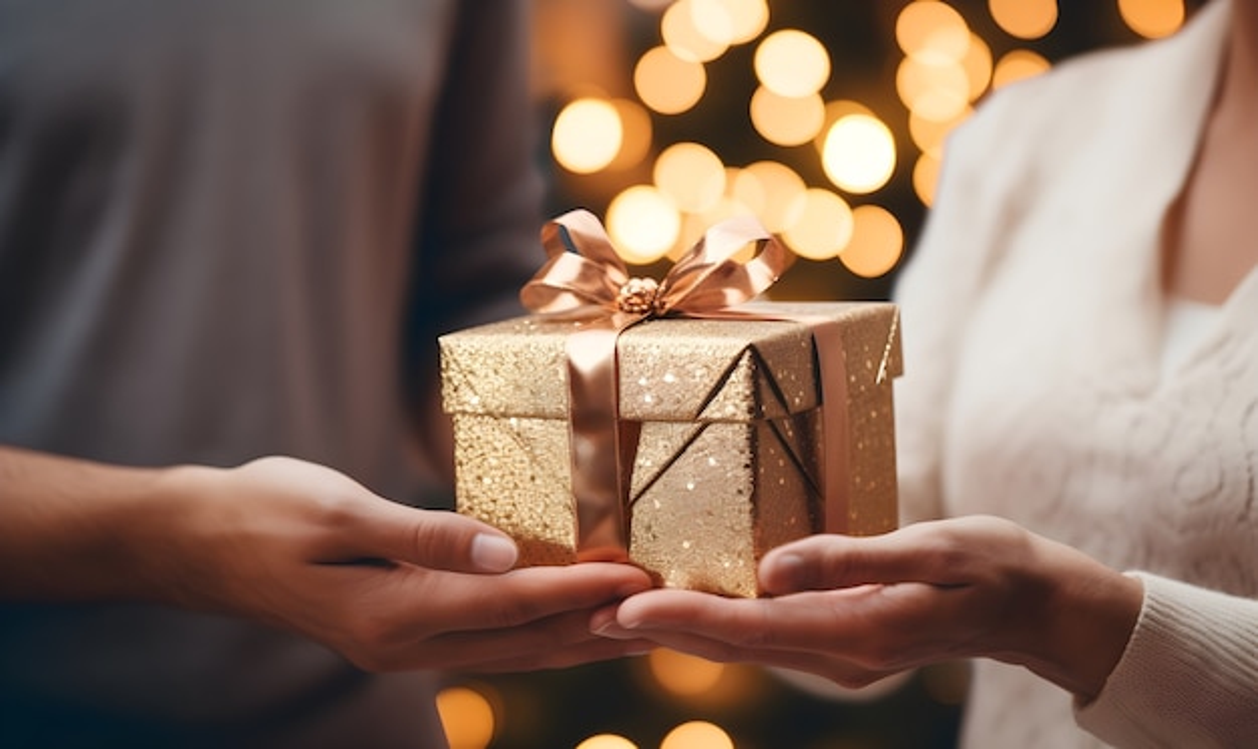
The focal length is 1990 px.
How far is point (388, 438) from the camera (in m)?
0.86
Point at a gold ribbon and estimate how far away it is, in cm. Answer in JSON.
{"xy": [642, 300], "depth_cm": 66.2}
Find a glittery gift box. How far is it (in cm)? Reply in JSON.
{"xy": [682, 436], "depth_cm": 63.5}
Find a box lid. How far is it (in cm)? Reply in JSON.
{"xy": [670, 364], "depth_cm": 62.9}
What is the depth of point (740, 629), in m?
0.59
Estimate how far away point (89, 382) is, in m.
0.76
